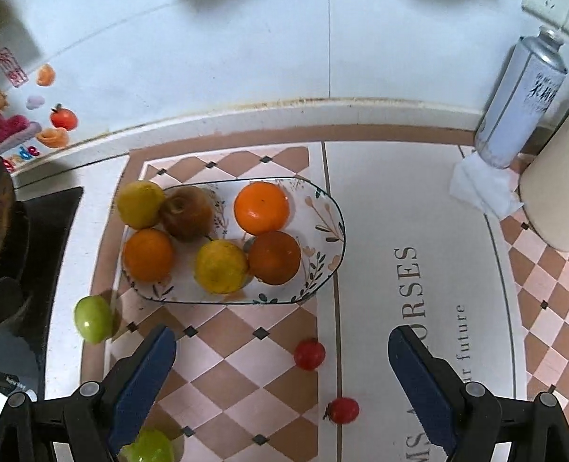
**Question:** Quick one: depth of the point at 207,86?
(A) 188mm
(B) 371mm
**Answer:** B

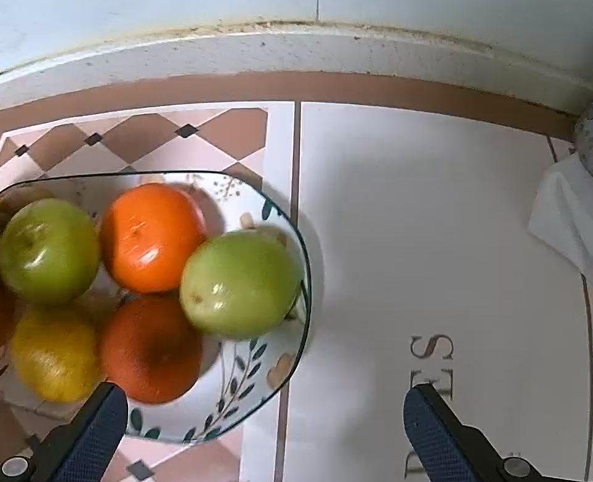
**Question:** Quick one: depth of the point at 494,180?
(A) 125mm
(B) 259mm
**Answer:** B

